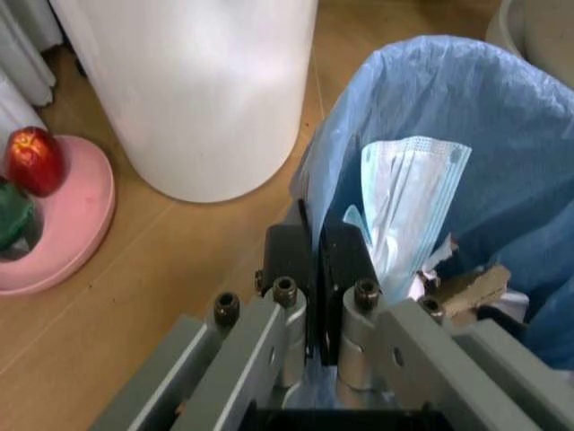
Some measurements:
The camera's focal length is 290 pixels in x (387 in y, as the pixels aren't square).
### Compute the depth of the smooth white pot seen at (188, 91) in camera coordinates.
I'd estimate 33.2 cm.

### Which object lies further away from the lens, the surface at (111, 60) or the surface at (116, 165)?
The surface at (116, 165) is deeper.

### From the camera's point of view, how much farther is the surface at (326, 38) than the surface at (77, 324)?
29.3 cm, approximately.

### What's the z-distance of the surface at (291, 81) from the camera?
I'd estimate 41.1 cm.

